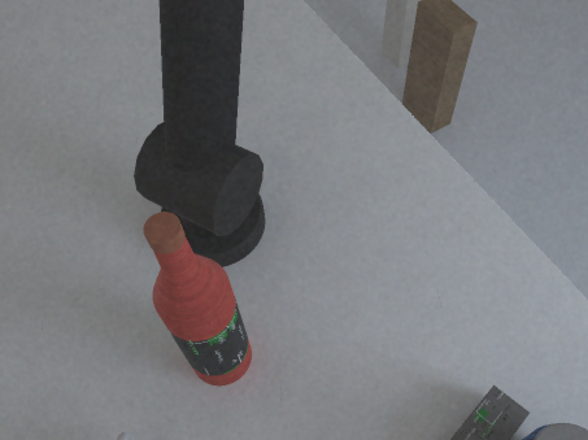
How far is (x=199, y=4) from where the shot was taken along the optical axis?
21.21 inches

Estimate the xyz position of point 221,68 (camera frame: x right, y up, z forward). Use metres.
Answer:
(-0.073, 0.153, 0.588)

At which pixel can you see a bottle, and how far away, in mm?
(197, 304), 519 mm

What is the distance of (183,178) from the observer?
66.5 centimetres

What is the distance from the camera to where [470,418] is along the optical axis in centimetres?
61.6

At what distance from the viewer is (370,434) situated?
650 millimetres

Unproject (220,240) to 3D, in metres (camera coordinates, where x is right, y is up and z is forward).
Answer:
(-0.098, -0.027, 0.758)

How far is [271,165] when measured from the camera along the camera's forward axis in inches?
34.07

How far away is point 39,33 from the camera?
1.058 m

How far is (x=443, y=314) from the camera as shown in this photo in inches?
28.53

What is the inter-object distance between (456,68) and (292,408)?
4.370 ft

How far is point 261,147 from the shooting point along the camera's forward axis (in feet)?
2.905
